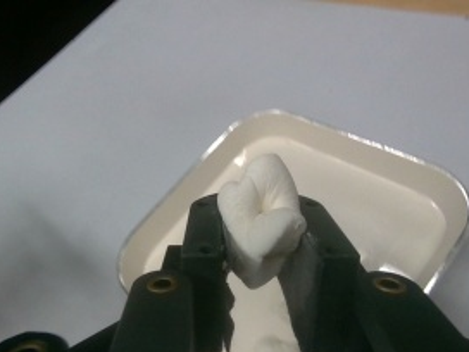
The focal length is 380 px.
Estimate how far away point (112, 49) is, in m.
0.412
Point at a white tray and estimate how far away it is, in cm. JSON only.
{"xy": [395, 202], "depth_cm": 20.1}
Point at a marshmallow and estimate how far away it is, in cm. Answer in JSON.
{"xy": [264, 220], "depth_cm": 8.9}
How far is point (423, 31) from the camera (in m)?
0.263
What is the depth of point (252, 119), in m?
0.250
